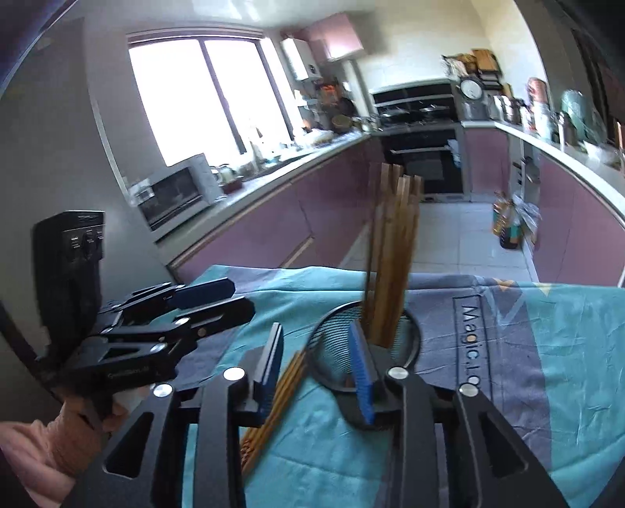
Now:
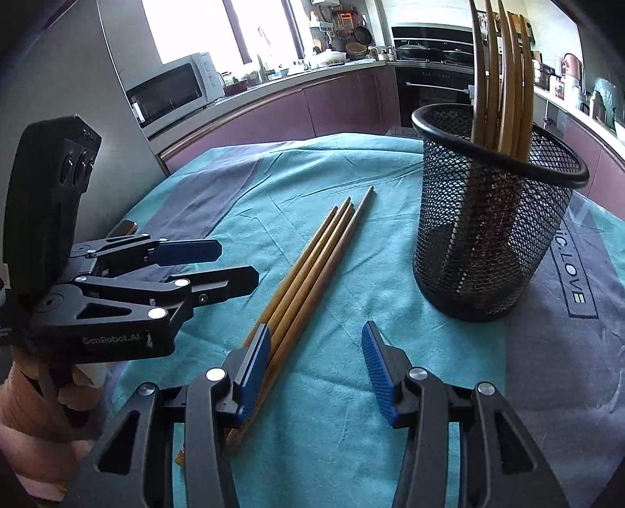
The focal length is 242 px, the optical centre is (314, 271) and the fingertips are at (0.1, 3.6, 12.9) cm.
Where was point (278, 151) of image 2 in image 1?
[262, 289]
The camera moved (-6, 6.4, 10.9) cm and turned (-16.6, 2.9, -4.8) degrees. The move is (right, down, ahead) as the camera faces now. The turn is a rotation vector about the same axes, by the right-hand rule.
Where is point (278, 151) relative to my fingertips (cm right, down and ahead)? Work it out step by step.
Match in image 1: (262, 289)
Lens distortion: too large to triangulate
Depth by eye ≈ 28.8 cm
Right of the camera ≈ -4.8 cm
Down from the camera ≈ -15.9 cm
Offset = (right, down, depth) − fingertips = (-4.8, -15.9, 28.8) − (0.1, 3.6, 12.9) = (-4.9, -19.5, 15.9) cm
Is that point where the fingertips would close? no
